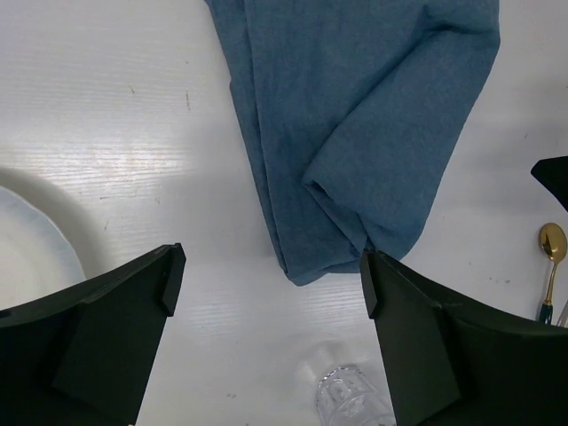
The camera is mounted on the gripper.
Where in the image can you see the cloth?
x=372, y=133
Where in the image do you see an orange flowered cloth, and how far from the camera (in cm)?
Orange flowered cloth not visible.
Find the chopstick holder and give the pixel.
Chopstick holder not visible.
At which pixel can you see a spoon, and how far away, in cm?
x=551, y=258, 42.1 cm
At which pixel can you see the plate, and how far away, in cm?
x=27, y=258, 29.5 cm
